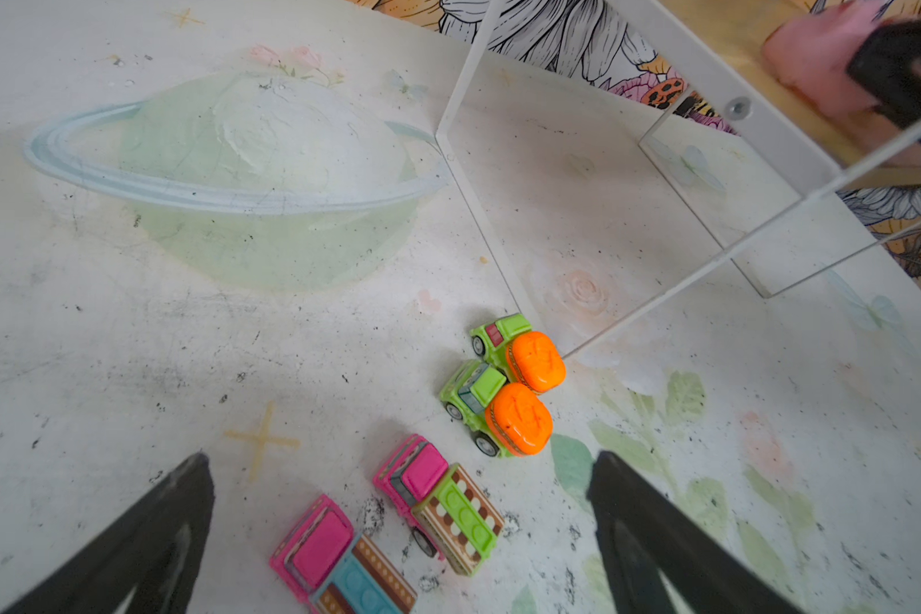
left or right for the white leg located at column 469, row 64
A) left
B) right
B)
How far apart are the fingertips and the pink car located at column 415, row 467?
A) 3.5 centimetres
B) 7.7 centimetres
B)
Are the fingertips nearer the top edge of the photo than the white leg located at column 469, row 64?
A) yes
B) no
B)
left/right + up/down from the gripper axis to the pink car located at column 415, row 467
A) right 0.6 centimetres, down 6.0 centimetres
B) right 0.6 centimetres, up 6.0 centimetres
A)
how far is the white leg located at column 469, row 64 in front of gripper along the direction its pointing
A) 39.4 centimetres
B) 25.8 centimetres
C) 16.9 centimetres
B)
